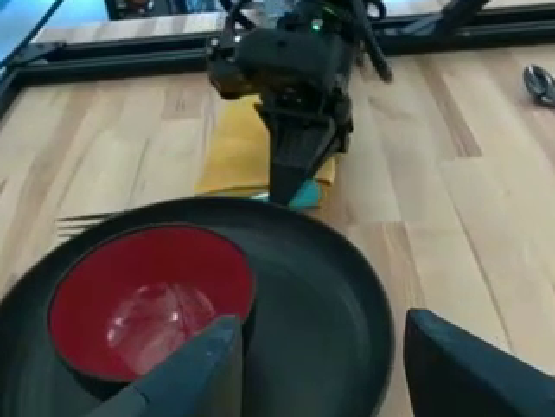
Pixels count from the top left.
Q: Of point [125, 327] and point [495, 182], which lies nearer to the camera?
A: point [125, 327]
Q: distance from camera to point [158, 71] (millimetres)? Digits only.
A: 676
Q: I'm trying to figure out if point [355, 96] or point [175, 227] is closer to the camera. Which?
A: point [175, 227]
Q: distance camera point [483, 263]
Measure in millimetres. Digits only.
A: 401
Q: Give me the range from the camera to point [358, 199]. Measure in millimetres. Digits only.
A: 468
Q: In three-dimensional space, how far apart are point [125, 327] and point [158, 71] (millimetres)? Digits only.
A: 428
